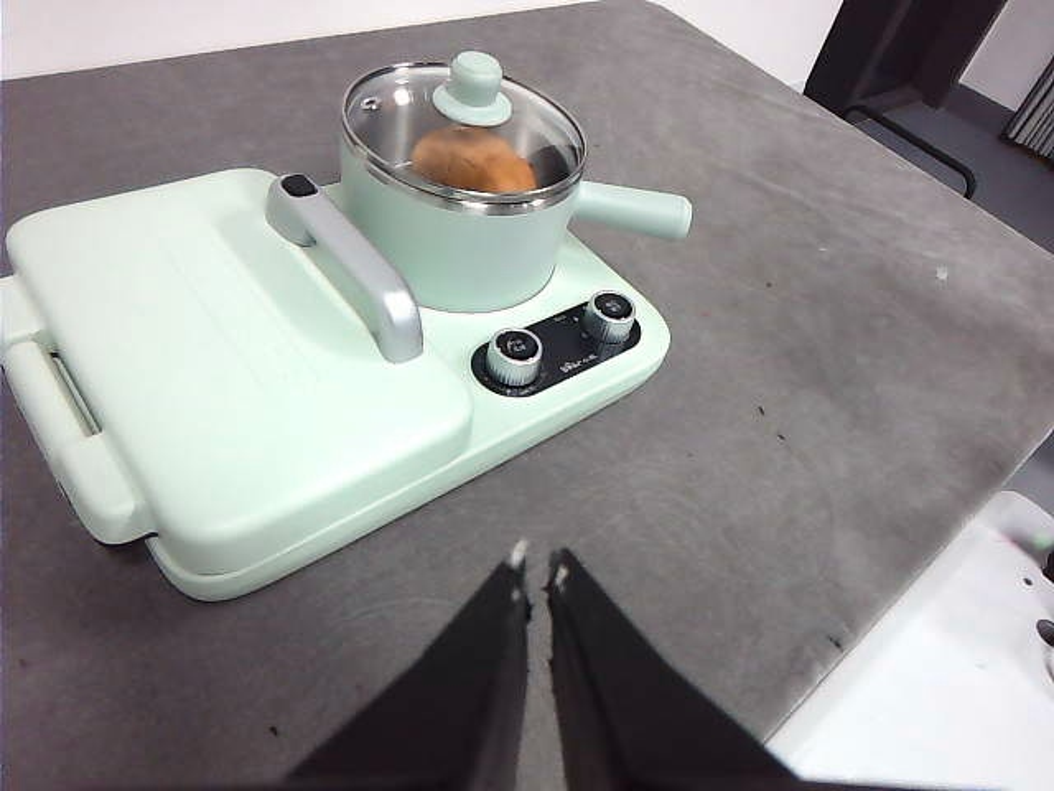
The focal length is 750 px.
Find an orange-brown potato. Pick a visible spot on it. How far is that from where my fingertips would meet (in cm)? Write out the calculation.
Where the fingertips would meet: pixel (545, 575), depth ~ 12.3 cm
Orange-brown potato: pixel (466, 157), depth ~ 45.5 cm
Ahead = object depth - fingertip depth = 45.5 - 12.3 = 33.2 cm
Right of the fingertips ~ -4.5 cm
Down from the fingertips ~ -17.5 cm
Straight-line distance = sqrt(ahead**2 + right**2 + down**2) = sqrt(33.2**2 + (-4.5)**2 + (-17.5)**2) = 37.8 cm
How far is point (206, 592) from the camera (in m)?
0.361
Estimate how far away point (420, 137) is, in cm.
45.7
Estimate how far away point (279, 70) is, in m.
0.746
